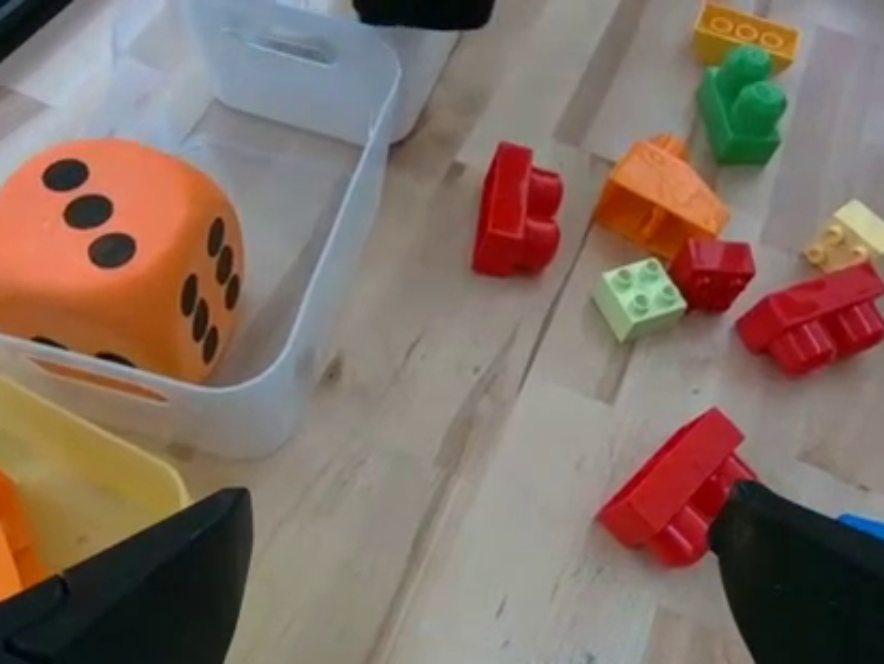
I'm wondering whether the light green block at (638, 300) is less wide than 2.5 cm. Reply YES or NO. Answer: NO.
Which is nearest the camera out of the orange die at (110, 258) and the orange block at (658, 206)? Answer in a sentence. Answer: It's the orange die.
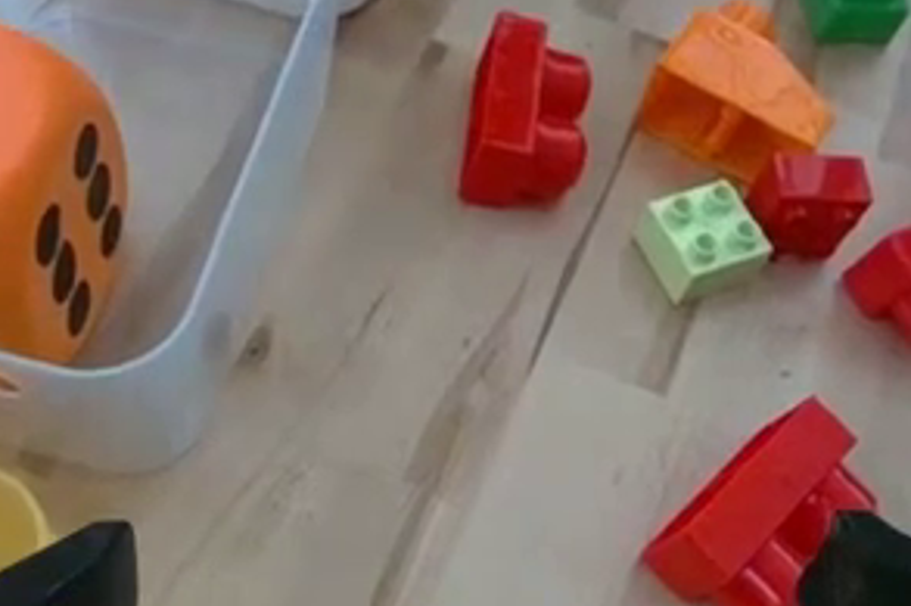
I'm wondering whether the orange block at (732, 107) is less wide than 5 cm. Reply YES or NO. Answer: NO.
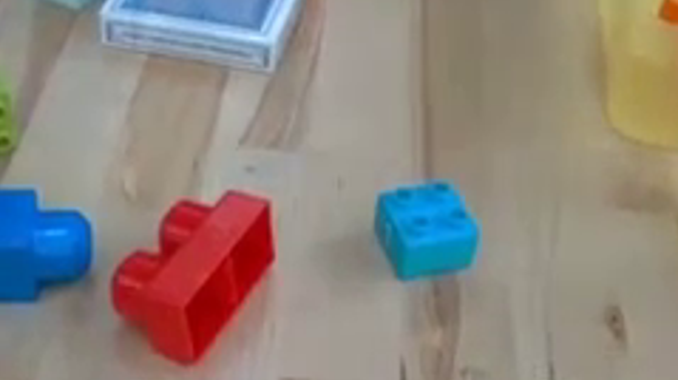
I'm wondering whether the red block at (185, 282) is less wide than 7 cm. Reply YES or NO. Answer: YES.
